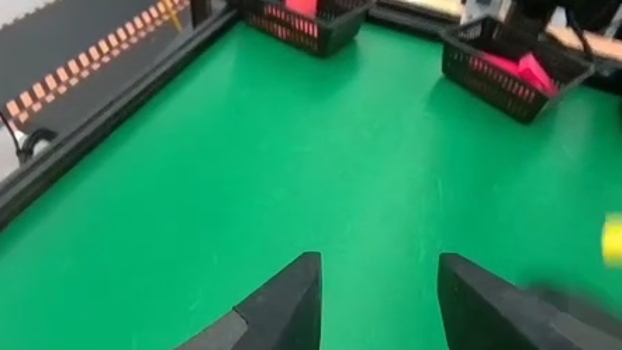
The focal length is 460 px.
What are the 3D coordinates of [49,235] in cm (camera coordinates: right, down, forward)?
(-19.9, 4.7, 35.6)

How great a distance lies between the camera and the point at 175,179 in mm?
409

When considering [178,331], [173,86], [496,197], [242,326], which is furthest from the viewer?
[173,86]

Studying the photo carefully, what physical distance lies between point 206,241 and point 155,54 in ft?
6.250

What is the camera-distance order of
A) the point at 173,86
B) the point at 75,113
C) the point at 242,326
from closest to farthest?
1. the point at 242,326
2. the point at 173,86
3. the point at 75,113

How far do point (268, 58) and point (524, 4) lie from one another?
33.5 centimetres

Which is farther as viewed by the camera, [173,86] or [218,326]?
[173,86]

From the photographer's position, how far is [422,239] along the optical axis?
38.0 cm

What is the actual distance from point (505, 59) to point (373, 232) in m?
0.350

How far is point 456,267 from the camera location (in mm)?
92

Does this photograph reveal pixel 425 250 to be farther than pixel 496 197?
No

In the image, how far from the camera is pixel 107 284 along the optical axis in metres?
0.329

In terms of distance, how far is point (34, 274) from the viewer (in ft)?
1.084

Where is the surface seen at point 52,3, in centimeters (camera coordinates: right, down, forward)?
(-124.8, -83.1, 232.0)

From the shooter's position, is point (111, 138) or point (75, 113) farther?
point (75, 113)

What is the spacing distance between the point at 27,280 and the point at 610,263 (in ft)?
1.519

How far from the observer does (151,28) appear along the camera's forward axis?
2.229 metres

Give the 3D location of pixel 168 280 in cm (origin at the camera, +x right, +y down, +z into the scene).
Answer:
(-10.4, 7.7, 33.5)

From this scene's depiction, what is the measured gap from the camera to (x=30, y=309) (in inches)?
12.27

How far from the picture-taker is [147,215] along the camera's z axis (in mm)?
377

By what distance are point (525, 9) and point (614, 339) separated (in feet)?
2.032

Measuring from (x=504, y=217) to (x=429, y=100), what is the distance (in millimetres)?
180

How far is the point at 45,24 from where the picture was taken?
2.179m
